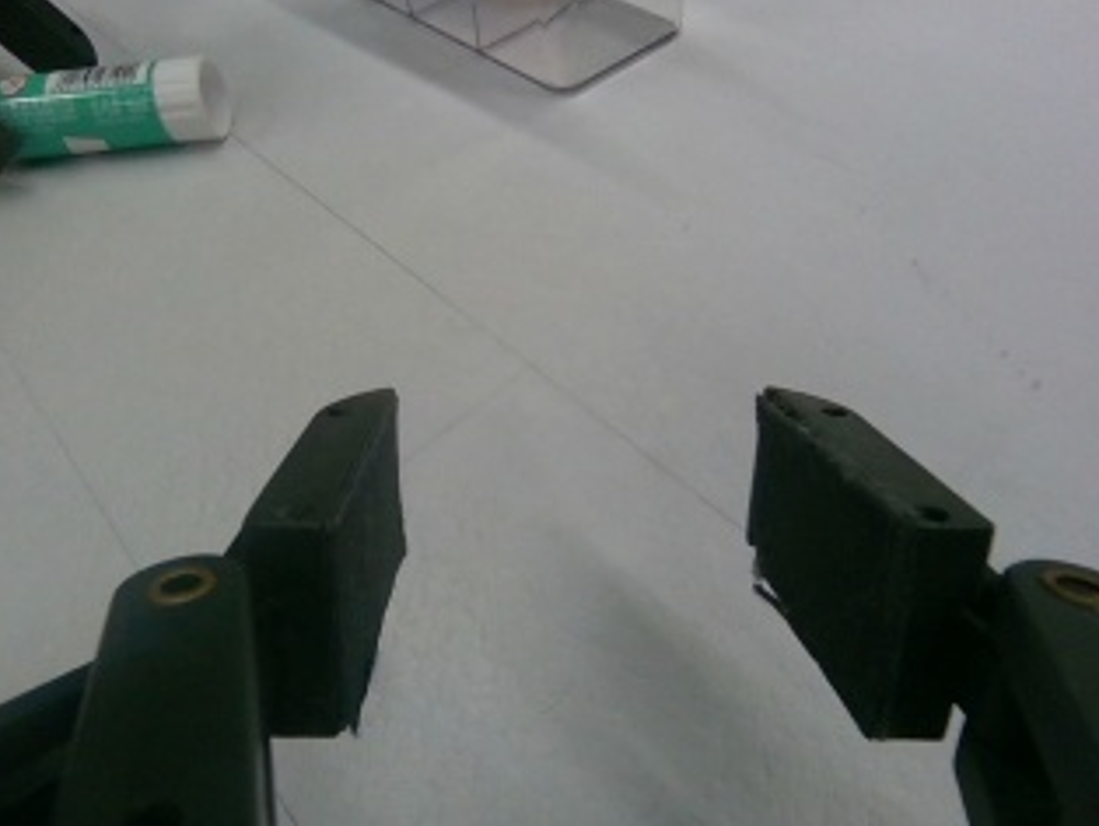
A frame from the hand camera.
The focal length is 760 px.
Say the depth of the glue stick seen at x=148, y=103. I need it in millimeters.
About 233 millimeters.

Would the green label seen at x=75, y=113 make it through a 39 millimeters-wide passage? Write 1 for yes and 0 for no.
1

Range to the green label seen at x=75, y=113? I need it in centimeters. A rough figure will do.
About 23 centimeters.

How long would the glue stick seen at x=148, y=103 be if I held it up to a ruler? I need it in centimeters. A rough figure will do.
About 7 centimeters.

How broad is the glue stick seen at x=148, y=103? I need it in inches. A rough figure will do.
About 1 inch.

